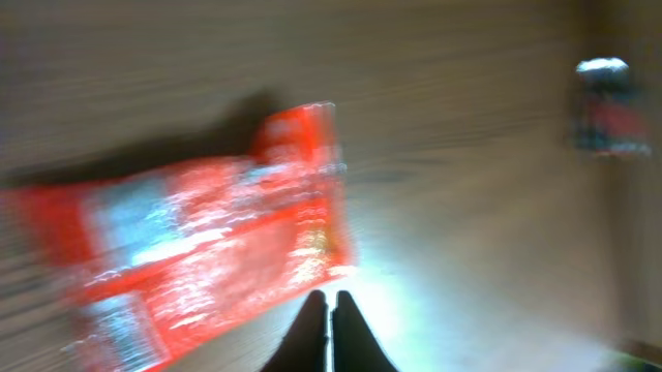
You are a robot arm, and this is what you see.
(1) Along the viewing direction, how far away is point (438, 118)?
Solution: 29.0 cm.
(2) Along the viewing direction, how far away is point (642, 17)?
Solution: 44.6 cm.
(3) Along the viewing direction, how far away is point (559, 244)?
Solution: 39.4 cm.
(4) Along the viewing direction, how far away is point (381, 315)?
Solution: 26.6 cm.
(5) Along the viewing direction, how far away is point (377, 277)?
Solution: 26.3 cm.
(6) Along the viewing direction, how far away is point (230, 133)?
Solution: 20.4 cm.
